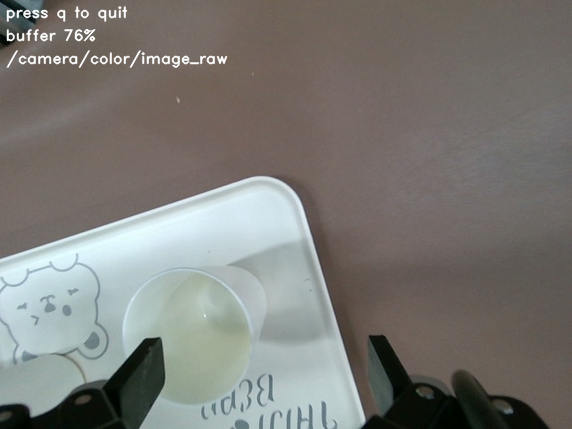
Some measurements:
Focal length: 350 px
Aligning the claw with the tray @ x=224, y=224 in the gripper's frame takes 0.04 meters left and 0.04 meters up.
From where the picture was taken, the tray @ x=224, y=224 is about 0.27 meters away.
